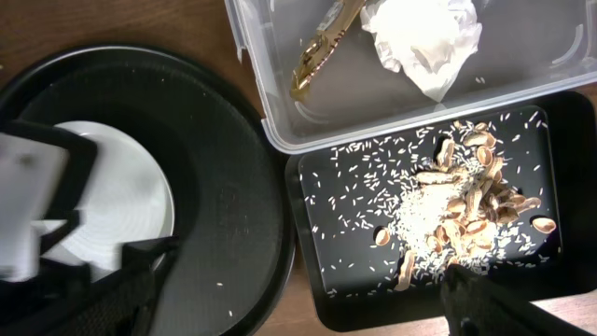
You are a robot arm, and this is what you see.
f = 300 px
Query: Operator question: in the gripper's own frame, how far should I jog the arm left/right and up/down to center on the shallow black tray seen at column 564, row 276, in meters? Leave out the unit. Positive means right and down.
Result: (0.270, 0.155)
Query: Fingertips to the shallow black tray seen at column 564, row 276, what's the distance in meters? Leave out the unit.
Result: 0.350
